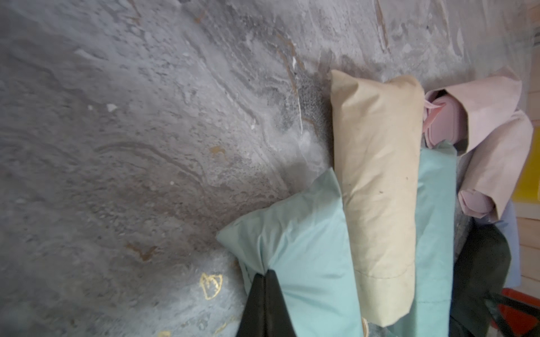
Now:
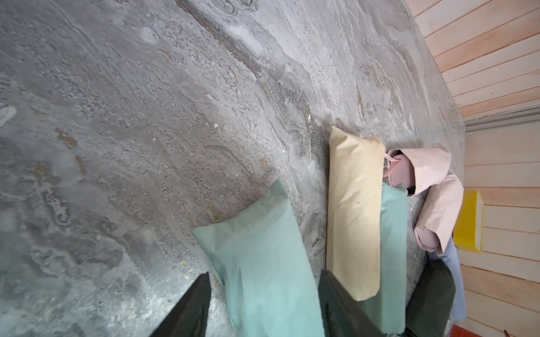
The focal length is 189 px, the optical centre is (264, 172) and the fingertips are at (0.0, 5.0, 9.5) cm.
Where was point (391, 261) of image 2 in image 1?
[431, 256]
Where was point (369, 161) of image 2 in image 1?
[398, 121]
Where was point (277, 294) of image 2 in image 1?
out of view
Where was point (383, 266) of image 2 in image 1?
[419, 268]
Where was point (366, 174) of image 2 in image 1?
[392, 145]
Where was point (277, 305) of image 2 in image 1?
out of view
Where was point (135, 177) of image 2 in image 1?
out of view
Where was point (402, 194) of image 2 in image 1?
[449, 160]
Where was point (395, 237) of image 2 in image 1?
[438, 222]
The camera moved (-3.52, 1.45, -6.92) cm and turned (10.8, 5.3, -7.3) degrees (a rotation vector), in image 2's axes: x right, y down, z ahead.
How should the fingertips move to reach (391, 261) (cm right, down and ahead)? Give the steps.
Match in image 1: (431, 256)
Lens distortion: small
Without the rotation = (431, 256) rotated by (-10.8, -5.3, 7.3) degrees = (405, 316)
Parallax in y = 316 - 261 = 55 px
Pixels from centre = 316 - 172 = 144 px
Depth = (focal length × move down - pixels from centre × move ahead) / parallax = (189 × 1.45 - 144 × (-6.92)) / 55 = (274.05 - (-996.48)) / 55 = 1270.53 / 55 = 23.1 cm
Right of the camera ≈ 15.5 cm
Down from the camera ≈ 10.1 cm
From the fingertips = (right, down, depth) - fingertips = (15.5, 10.1, 23.1) - (0.0, 5.0, 9.5) = (15.5, 5.1, 13.6) cm
Is that point where the fingertips would close? no
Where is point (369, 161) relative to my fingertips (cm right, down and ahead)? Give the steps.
Match in image 1: (398, 121)
Lens distortion: small, but non-square pixels can throw off triangulation
Depth ≈ 19.7 cm
Right of the camera = (x - centre x) × depth / focal length = (369 - 264) × 19.7 / 189 = 10.9 cm
Down from the camera = (y - centre y) × depth / focal length = (161 - 172) × 19.7 / 189 = -1.1 cm
From the fingertips = (right, down, depth) - fingertips = (10.9, -1.1, 19.7) - (0.0, 5.0, 9.5) = (10.9, -6.1, 10.2) cm
Is that point where the fingertips would close? no
